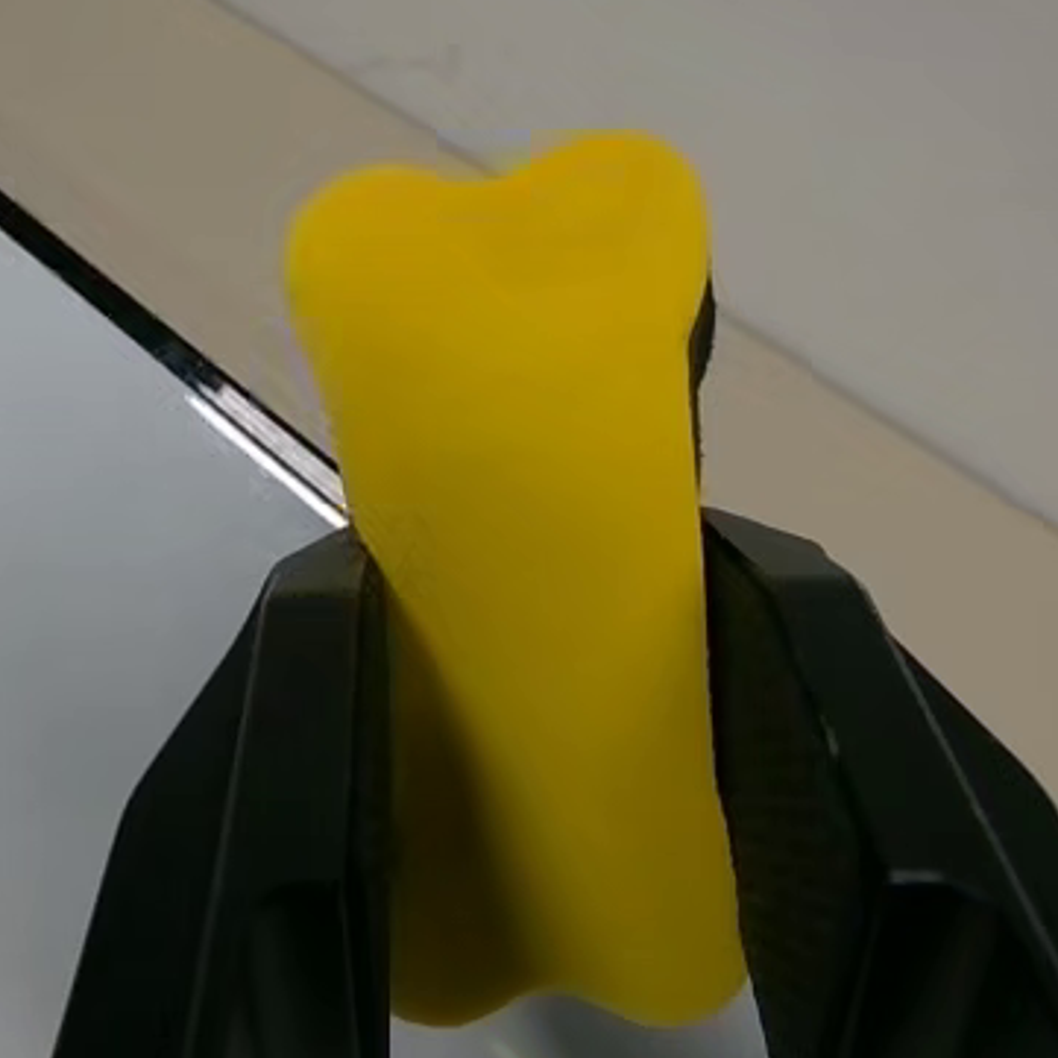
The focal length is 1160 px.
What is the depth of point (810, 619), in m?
0.08
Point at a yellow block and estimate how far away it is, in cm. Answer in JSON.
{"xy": [529, 605], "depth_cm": 8.7}
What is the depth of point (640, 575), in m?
0.09
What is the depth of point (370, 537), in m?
0.09
